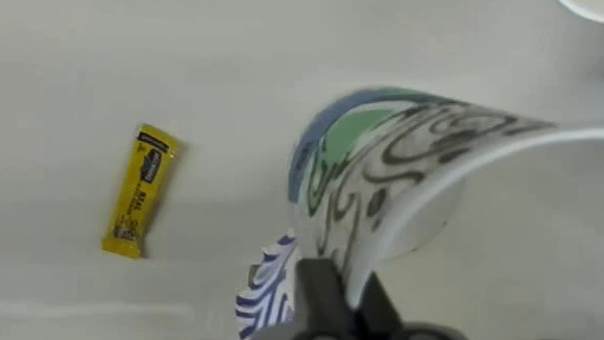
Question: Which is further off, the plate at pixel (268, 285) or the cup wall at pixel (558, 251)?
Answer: plate

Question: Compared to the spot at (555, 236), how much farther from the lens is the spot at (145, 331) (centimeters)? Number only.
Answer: 37.7

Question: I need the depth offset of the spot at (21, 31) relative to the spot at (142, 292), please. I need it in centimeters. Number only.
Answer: -11.2

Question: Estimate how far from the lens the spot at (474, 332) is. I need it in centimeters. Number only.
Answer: 22.9

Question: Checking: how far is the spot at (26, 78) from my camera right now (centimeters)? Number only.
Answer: 47.9

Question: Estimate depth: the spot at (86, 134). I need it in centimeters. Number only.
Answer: 50.0

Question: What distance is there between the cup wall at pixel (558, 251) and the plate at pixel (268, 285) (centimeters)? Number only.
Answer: 18.0

